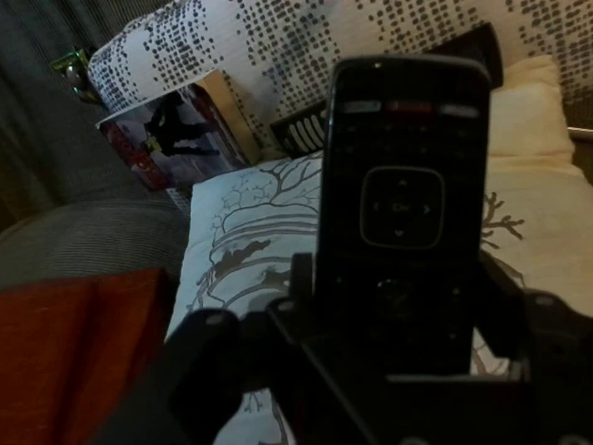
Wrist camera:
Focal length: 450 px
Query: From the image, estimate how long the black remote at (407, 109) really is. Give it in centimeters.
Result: I'd guess 9.8 centimeters.
